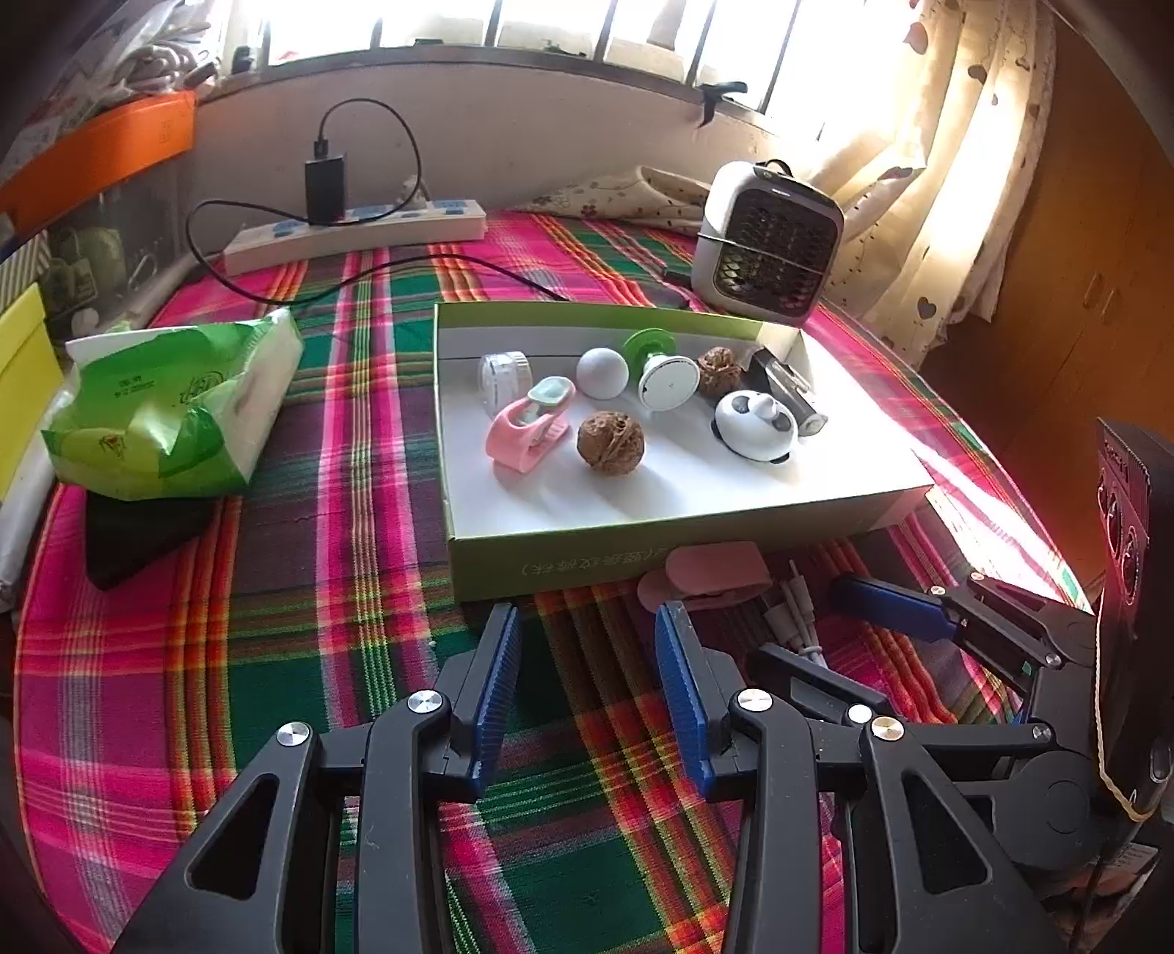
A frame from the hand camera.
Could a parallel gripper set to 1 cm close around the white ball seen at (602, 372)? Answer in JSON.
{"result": false}

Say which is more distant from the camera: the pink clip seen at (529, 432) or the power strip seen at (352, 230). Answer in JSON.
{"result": "power strip"}

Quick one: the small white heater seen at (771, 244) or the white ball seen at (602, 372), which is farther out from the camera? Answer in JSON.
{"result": "small white heater"}

